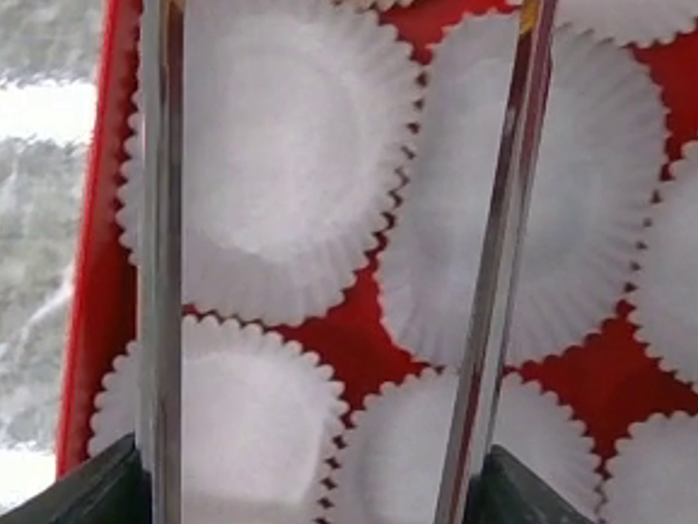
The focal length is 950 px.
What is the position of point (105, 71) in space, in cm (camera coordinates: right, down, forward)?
(-4.7, -3.6, 18.5)

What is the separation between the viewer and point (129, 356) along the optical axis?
8.99 inches

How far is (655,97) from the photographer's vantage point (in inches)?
8.76

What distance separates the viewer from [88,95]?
248 millimetres

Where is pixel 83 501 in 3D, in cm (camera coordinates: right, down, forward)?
(-3.2, 2.9, 11.1)

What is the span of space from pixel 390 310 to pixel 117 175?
0.232 feet

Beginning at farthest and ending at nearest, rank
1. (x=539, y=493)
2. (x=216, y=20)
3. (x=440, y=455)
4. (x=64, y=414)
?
(x=440, y=455), (x=216, y=20), (x=64, y=414), (x=539, y=493)

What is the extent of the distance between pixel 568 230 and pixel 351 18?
2.75 inches

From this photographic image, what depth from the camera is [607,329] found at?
23.4 centimetres

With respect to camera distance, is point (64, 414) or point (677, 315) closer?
point (64, 414)

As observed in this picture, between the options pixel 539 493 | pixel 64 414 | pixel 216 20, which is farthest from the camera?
pixel 216 20

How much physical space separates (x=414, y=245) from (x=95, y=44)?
97mm

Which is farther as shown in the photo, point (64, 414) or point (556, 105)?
point (556, 105)

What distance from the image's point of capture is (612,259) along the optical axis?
0.735 ft

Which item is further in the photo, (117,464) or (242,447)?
(242,447)

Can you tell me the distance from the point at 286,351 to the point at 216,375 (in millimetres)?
18

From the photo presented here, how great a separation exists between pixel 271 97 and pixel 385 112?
0.026 m

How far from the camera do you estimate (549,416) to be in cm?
23.3

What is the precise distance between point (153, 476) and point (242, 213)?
94mm

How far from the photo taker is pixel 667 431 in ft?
0.778

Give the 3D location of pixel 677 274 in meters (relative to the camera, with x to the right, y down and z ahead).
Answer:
(0.079, 0.003, 0.227)

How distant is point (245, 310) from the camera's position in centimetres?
23.0

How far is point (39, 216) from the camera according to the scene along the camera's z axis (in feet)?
0.827
